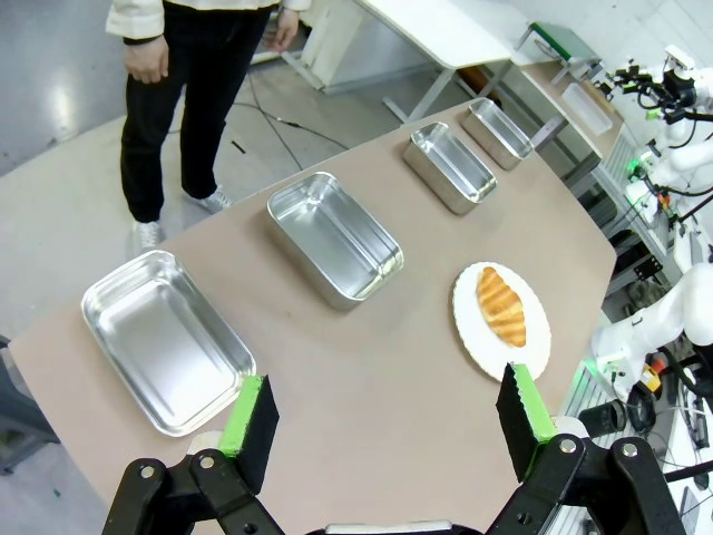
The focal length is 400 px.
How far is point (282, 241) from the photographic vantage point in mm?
529

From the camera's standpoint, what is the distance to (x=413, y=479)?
0.486m

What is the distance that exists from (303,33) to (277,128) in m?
0.966

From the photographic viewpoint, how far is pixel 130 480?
3.18 inches

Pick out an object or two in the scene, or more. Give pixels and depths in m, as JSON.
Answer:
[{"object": "bread", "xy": [501, 307], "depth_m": 0.643}]

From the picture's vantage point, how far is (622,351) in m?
0.911

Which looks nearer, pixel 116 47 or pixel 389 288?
pixel 389 288

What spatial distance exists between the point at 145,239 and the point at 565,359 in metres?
1.293

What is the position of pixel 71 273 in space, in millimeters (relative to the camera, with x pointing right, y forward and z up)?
(-949, 1116, 0)

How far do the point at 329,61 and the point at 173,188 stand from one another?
1124mm

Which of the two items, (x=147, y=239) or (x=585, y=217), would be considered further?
(x=147, y=239)

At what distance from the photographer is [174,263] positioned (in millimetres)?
427

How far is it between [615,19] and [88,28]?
3.348 m

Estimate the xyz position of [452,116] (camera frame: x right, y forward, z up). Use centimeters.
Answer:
(23.6, 91.8, 38.3)

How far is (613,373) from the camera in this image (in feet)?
3.103

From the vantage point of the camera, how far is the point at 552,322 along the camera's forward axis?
30.23 inches

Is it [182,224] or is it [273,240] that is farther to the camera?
[182,224]

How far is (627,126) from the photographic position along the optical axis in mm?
2213
